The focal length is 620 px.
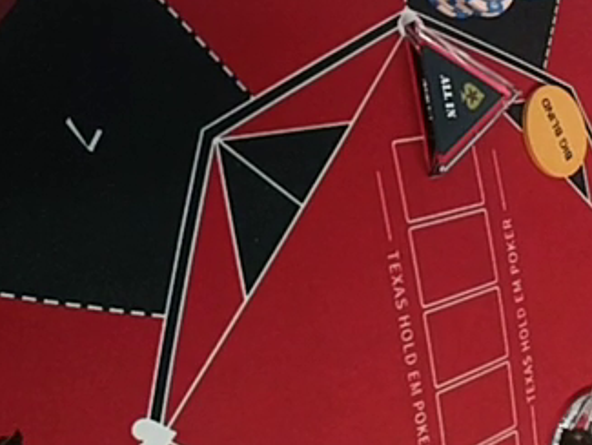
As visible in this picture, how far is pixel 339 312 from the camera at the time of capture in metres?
0.242

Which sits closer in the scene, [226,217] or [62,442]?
[62,442]

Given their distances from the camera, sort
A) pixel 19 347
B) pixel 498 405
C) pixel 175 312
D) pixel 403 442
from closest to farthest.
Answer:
pixel 19 347, pixel 175 312, pixel 403 442, pixel 498 405

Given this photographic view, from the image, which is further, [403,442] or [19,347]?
[403,442]

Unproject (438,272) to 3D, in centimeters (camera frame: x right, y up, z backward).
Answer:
(6.2, -2.2, -26.4)

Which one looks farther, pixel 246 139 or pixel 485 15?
pixel 485 15

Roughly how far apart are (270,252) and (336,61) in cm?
8.3

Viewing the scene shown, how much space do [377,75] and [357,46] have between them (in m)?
0.015

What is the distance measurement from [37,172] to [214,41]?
0.083 m

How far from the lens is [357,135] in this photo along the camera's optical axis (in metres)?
0.250

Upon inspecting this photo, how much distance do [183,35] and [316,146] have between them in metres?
0.068

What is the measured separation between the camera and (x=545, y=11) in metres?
0.307

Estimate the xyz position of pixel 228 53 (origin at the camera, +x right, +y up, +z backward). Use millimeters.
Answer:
(-26, 64, -227)

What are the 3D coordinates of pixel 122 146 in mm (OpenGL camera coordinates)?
(-61, 26, -209)

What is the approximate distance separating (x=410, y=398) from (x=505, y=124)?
137 millimetres

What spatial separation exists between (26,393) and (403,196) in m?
0.167

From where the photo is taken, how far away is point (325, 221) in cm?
24.1

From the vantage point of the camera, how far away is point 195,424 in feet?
0.707

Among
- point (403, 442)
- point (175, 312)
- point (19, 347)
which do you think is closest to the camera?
point (19, 347)

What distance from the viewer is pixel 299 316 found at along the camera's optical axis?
23.5cm

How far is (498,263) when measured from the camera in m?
0.279

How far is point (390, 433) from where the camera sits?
25.0cm

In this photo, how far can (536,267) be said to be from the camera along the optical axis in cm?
29.0
